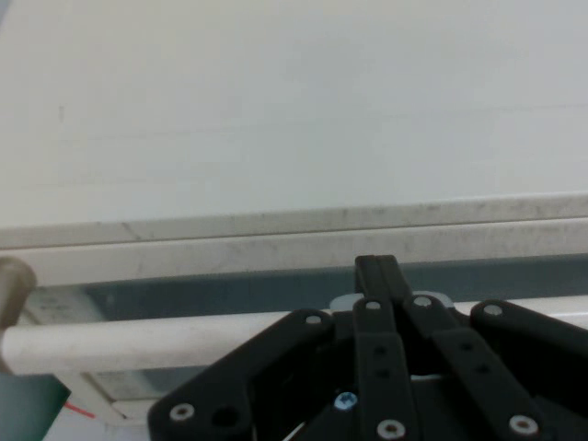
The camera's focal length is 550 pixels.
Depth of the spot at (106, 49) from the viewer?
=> 30.7cm
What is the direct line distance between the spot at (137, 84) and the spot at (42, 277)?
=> 10.7cm
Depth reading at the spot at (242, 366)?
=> 12.2cm
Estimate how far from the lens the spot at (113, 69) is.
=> 29.6cm
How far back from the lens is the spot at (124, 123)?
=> 27.0cm
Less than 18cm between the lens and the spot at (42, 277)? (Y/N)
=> N
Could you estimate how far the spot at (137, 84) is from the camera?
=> 28.8cm
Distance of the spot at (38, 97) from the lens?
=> 28.6cm
